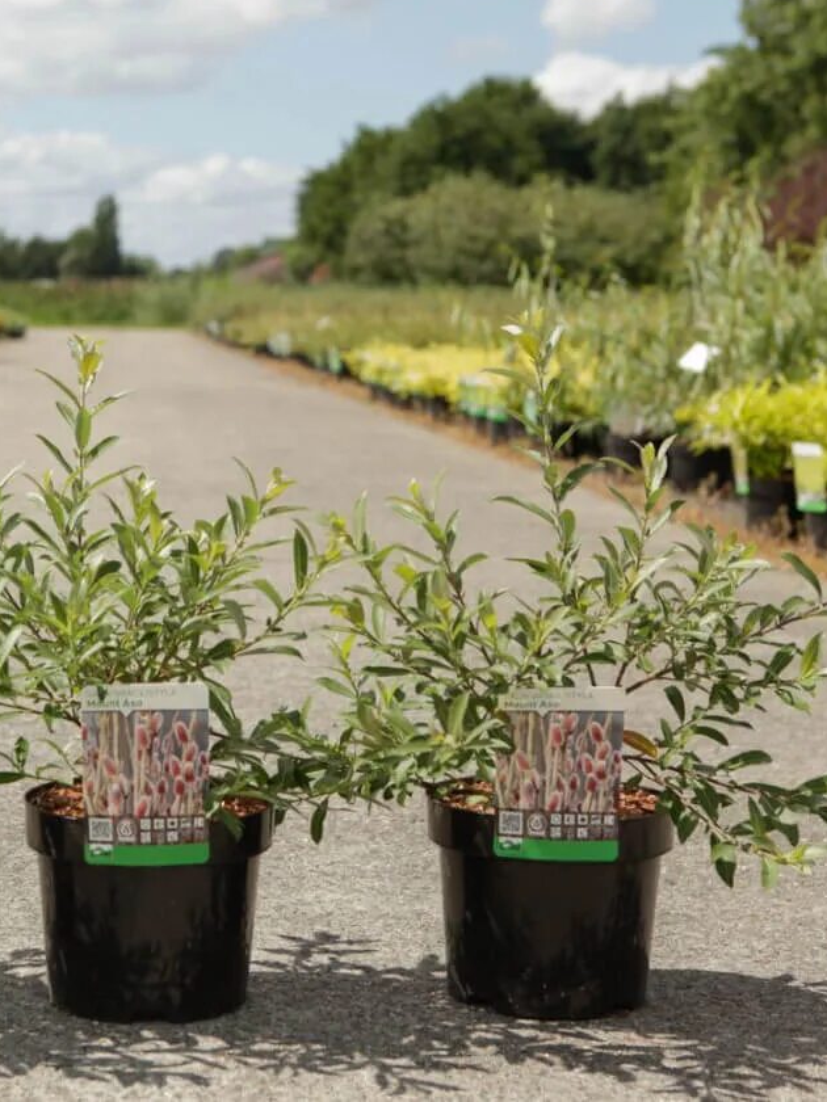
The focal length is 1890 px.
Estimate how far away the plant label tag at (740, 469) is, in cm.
1023.4
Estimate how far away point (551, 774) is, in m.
3.350
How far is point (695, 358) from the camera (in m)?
11.719
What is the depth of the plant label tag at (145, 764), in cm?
332.2
